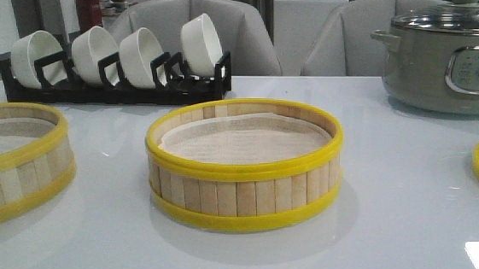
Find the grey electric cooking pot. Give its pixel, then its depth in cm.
(464, 55), 62.9 cm
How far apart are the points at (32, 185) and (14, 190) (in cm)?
1.7
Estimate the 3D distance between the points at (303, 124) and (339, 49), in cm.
58.1
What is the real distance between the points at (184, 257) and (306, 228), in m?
0.120
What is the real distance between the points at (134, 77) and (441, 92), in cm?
51.9
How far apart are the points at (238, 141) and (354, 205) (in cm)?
17.4
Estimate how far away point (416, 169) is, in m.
0.530
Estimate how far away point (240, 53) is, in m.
1.048
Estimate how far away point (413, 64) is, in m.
0.683
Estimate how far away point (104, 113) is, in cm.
75.1
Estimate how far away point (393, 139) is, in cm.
61.8
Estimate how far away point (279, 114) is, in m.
0.572
